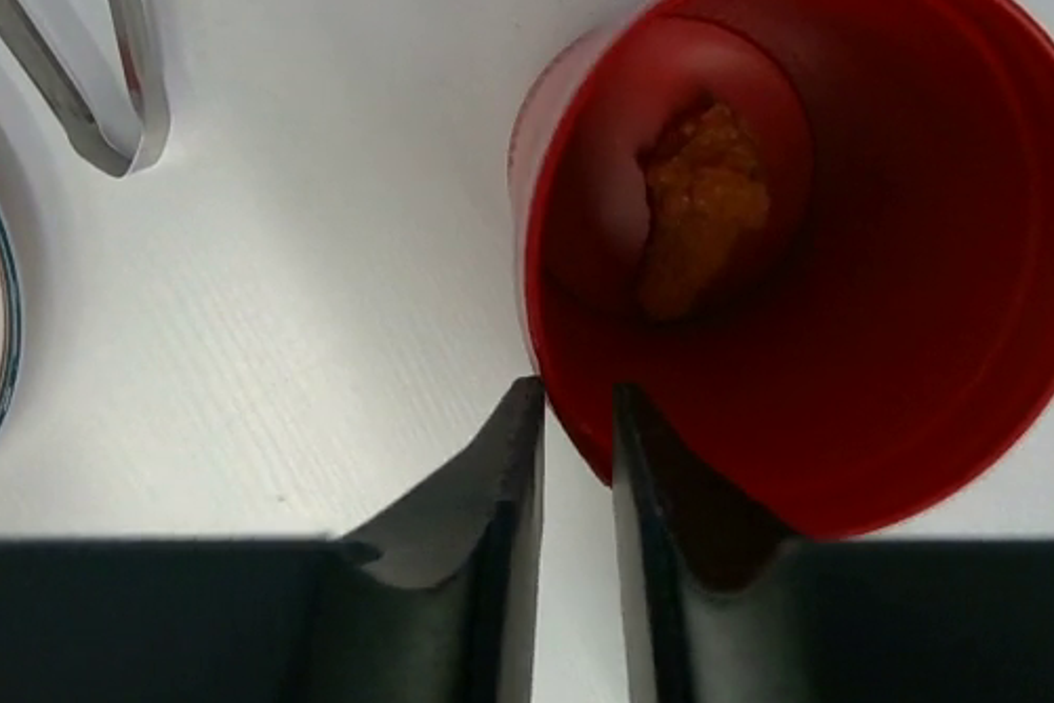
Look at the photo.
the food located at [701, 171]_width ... 0.035 metres
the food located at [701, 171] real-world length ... 0.064 metres
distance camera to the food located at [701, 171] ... 0.246 metres
